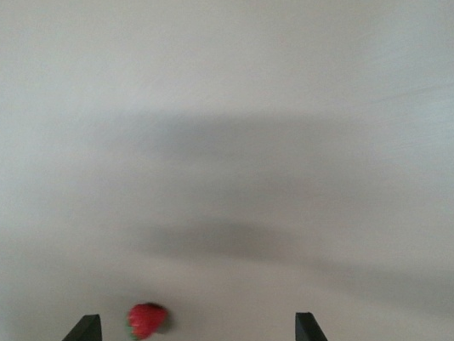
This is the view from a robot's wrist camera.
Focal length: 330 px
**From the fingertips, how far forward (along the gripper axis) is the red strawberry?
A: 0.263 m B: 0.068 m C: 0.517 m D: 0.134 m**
D

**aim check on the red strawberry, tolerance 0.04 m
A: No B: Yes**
A

